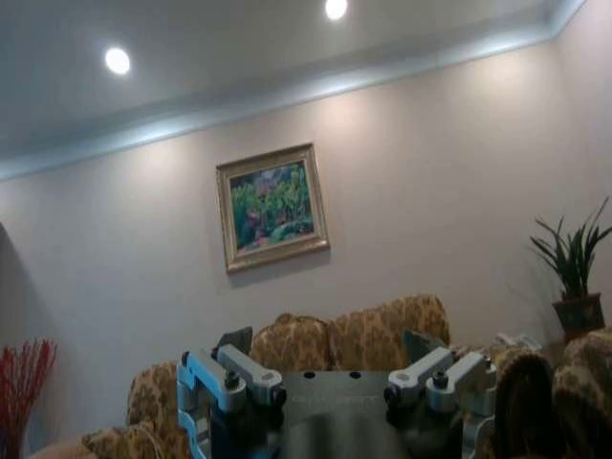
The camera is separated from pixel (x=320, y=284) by 7.5 feet.
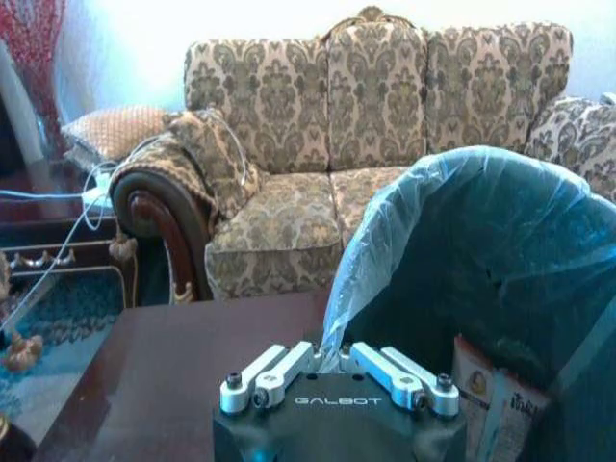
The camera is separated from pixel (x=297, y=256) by 3.8 feet.
